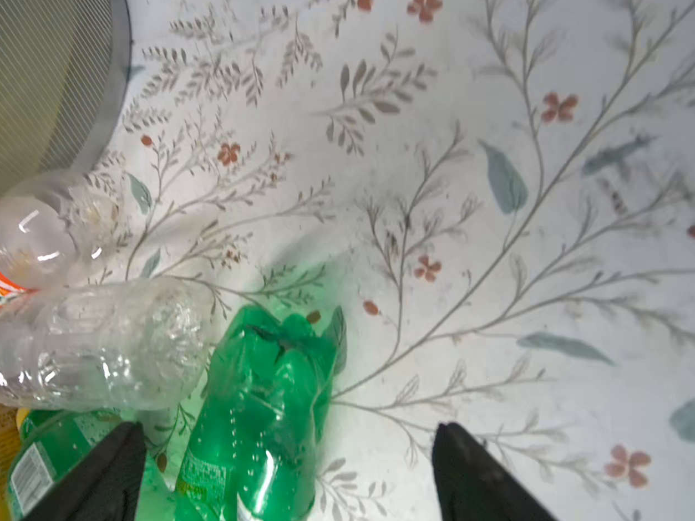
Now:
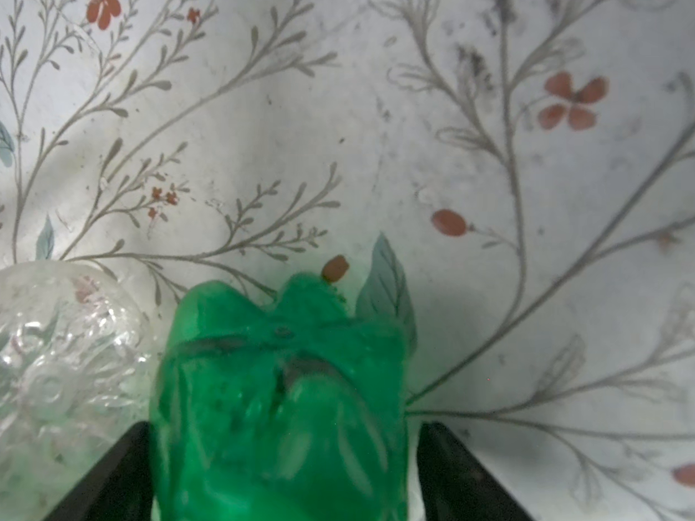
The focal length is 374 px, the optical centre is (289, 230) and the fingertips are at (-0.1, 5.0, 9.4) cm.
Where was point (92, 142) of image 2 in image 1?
[200, 217]
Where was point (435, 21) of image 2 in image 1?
[380, 218]
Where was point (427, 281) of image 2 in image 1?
[355, 333]
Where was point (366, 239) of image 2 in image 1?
[331, 306]
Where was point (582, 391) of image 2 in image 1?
[415, 403]
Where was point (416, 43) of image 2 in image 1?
[370, 224]
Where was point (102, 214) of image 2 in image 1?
[194, 256]
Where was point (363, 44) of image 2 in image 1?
[348, 216]
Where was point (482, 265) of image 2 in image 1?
[381, 332]
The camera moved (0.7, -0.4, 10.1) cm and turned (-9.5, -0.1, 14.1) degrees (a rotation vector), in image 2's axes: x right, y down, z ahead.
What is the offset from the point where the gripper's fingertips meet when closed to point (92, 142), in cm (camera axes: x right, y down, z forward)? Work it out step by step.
Match in image 1: (200, 217)
Lens distortion: small
With the camera's turn undone = (200, 217) rotated by (9.5, 0.1, -14.1) degrees = (191, 177)
Disparity in x = 191 − 92 = 99 px
Pixels from centre = 191 − 289 = -98 px
Depth = (focal length × move right − pixels from centre × move ahead) / disparity = (374 × 0.7 − (-98) × 10.1) / 99 = (261.8 − (-989.8)) / 99 = 1251.6 / 99 = 12.6 cm
Right of the camera ≈ -6.6 cm
Down from the camera ≈ -2.8 cm
From the fingertips = (right, down, depth) − fingertips = (-6.6, -2.8, 12.6) − (-0.1, 5.0, 9.4) = (-6.5, -7.8, 3.2) cm
If I closed now, would that point be between the fingertips? no
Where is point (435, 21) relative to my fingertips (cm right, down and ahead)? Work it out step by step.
Match in image 1: (380, 218)
Lens distortion: small, but non-square pixels can throw off triangulation
Estimated depth ≈ 8.4 cm
Right of the camera ≈ 3.3 cm
Down from the camera ≈ -4.4 cm
From the fingertips = (right, down, depth) − fingertips = (3.3, -4.4, 8.4) − (-0.1, 5.0, 9.4) = (3.4, -9.4, -1.0) cm
If I closed now, would that point be between the fingertips? no
